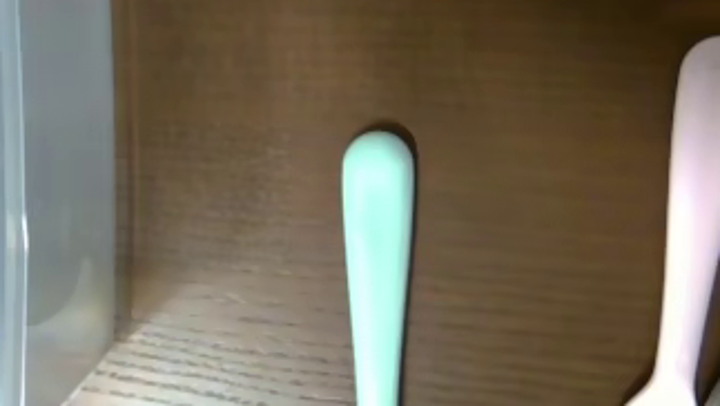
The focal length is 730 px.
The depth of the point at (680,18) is 22.9 cm.
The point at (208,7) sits 23.0 cm from the camera.
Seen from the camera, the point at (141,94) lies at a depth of 23.3 cm.
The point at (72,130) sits 23.3 cm from the camera.
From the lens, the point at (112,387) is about 24.2 cm away.
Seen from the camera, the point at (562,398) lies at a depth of 24.0 cm.
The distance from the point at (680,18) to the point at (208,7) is 14.4 cm.
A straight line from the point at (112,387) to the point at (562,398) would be 15.2 cm long.
